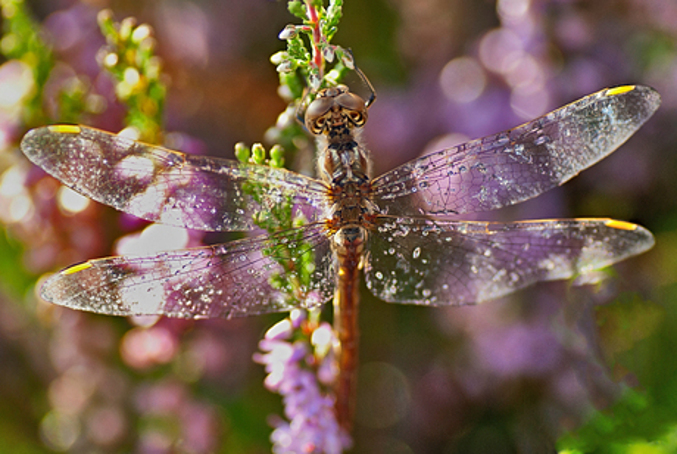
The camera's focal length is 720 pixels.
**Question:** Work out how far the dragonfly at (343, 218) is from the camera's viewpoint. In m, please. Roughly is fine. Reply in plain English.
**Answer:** The range from the camera to the dragonfly at (343, 218) is 0.06 meters.

